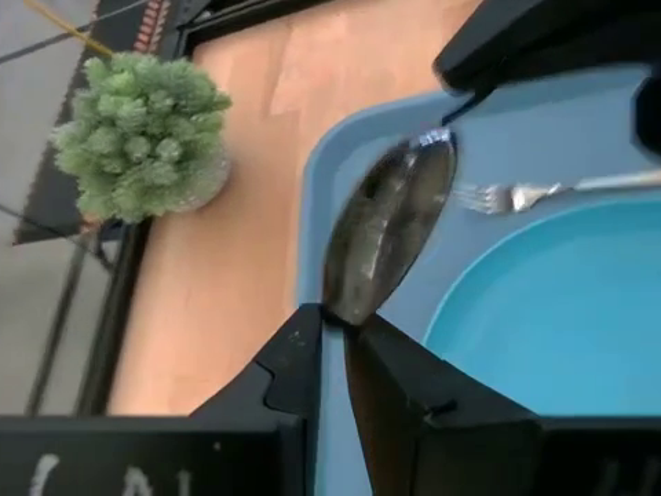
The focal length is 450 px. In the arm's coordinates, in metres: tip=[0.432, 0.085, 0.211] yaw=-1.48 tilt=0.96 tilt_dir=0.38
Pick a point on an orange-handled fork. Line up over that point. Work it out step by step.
Orange-handled fork: pixel (534, 193)
Going straight down, the gripper lands at: (435, 447)
Offset right in the picture ≈ 0.096 m
Offset up in the picture ≈ 0.159 m
Picture right, in the arm's axes = (cos(yaw), sin(yaw)) = (cos(-1.48), sin(-1.48)) = (0.091, -0.996)
Picture up, in the arm's axes = (-sin(yaw), cos(yaw)) = (0.996, 0.091)
Move = offset right * picture right + offset up * picture up = 0.096 * (0.091, -0.996) + 0.159 * (0.996, 0.091) = (0.167, -0.081) m
Target = tip + move = (0.432, 0.085) + (0.167, -0.081) = (0.599, 0.004) m
Length of the move = sqrt(0.167^2 + (-0.081)^2) = 0.186 m
Lined up already (within 0.02 m)? 0.186 >= 0.02, so no
